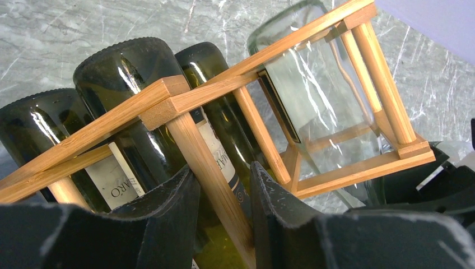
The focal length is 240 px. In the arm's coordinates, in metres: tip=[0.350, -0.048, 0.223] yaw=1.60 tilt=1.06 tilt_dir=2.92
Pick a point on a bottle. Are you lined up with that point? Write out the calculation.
Bottle: pixel (46, 116)
Where the gripper would land if it went straight down: (220, 164)
Error right in the picture ≈ -0.116 m
Error up in the picture ≈ 0.035 m
Picture right, in the arm's axes = (cos(yaw), sin(yaw)) = (cos(1.60), sin(1.60)) = (-0.029, 1.000)
Picture up, in the arm's axes = (-sin(yaw), cos(yaw)) = (-1.000, -0.029)
Move = error right × picture right + error up × picture up = -0.116 × (-0.029, 1.000) + 0.035 × (-1.000, -0.029) = (-0.032, -0.117) m
New position = tip + move = (0.350, -0.048) + (-0.032, -0.117) = (0.318, -0.165) m
Distance to move = √((-0.032)² + (-0.117)²) = 0.121 m
Lined up (within 0.02 m)? 0.121 ≥ 0.02, so no
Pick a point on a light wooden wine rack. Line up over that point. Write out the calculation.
Light wooden wine rack: pixel (159, 106)
Where the gripper would land if it went straight down: (220, 164)
Error right in the picture ≈ -0.044 m
Error up in the picture ≈ 0.026 m
Picture right, in the arm's axes = (cos(yaw), sin(yaw)) = (cos(1.60), sin(1.60)) = (-0.029, 1.000)
Picture up, in the arm's axes = (-sin(yaw), cos(yaw)) = (-1.000, -0.029)
Move = error right × picture right + error up × picture up = -0.044 × (-0.029, 1.000) + 0.026 × (-1.000, -0.029) = (-0.025, -0.045) m
New position = tip + move = (0.350, -0.048) + (-0.025, -0.045) = (0.325, -0.093) m
Distance to move = √((-0.025)² + (-0.045)²) = 0.051 m
Lined up to begin with (within 0.02 m)? 0.051 ≥ 0.02, so no
